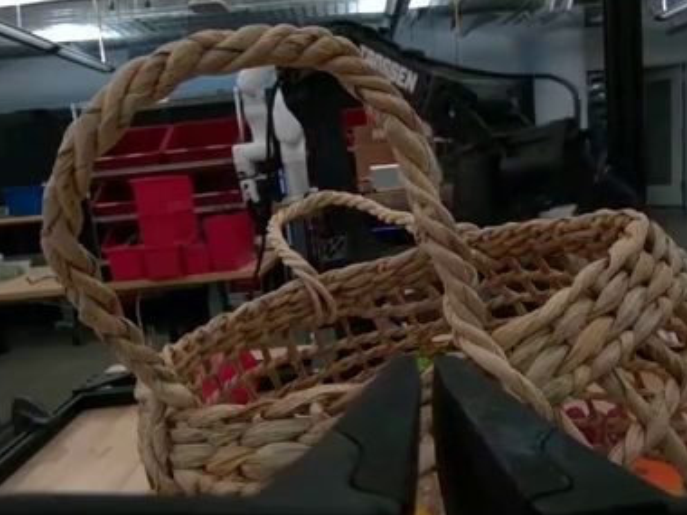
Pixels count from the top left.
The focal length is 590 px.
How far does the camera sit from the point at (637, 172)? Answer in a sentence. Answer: By my estimate, the point at (637, 172) is 60.2 centimetres from the camera.
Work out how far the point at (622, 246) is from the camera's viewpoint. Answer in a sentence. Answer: The point at (622, 246) lies at roughly 16.6 centimetres from the camera.
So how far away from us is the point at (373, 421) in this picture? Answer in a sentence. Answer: Along the camera's viewing axis, the point at (373, 421) is 7.5 centimetres out.
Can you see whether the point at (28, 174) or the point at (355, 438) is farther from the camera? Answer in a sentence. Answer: Comparing how far the point at (28, 174) and the point at (355, 438) are from the camera, the farther is the point at (28, 174).
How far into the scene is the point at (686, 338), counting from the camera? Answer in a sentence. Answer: The distance from the camera to the point at (686, 338) comes out to 16.3 centimetres.
